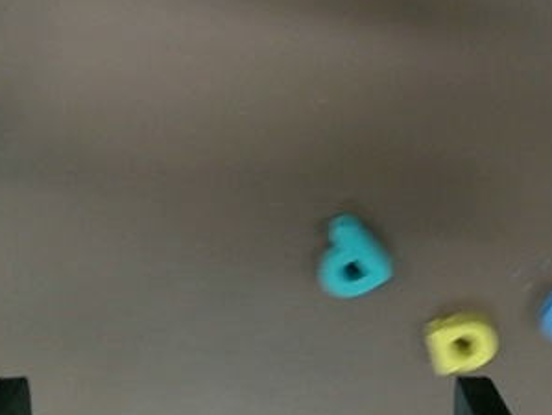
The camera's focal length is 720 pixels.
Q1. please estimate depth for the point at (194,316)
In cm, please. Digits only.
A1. 32.1

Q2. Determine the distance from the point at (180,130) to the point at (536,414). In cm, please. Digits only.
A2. 20.2

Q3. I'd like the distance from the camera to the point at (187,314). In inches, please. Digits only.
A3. 12.6

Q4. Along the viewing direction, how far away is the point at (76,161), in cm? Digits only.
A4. 28.8

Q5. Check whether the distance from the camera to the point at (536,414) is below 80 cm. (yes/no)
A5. yes

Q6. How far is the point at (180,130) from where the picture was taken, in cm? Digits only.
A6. 27.7

